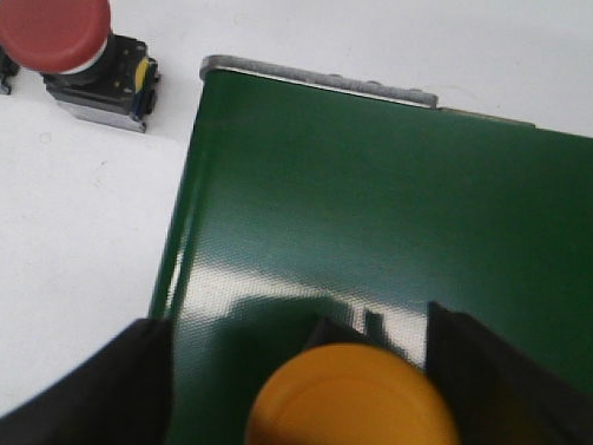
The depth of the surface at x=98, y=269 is 25.4 centimeters.
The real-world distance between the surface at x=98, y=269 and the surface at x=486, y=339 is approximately 19.1 centimeters.
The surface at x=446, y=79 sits 26.7 centimeters from the camera.
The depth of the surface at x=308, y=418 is 10.5 centimeters.
